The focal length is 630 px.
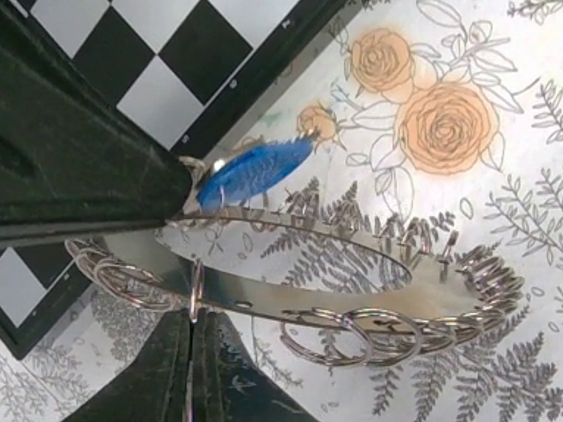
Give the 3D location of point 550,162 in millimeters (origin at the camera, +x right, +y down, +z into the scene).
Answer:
(109, -19, 274)

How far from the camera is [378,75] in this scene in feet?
0.956

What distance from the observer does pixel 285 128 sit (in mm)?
309

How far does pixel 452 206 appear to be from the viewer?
289 mm

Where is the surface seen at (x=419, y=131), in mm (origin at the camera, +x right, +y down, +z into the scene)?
(60, -34, 289)

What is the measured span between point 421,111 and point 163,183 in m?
0.179

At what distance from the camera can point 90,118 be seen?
5.17 inches

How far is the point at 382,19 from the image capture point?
0.288 meters

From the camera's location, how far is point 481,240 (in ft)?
0.942

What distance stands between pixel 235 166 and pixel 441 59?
0.165 metres

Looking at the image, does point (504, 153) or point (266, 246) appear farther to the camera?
point (266, 246)

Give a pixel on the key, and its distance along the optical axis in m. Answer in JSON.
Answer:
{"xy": [252, 171], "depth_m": 0.151}

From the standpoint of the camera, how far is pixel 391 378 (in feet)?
1.014

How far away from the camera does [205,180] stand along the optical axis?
0.145 m

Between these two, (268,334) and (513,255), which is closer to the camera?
(513,255)

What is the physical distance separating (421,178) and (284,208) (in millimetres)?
66

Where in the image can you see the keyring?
(290, 293)

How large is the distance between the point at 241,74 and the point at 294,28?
31mm

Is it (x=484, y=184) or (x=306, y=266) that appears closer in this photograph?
(x=484, y=184)
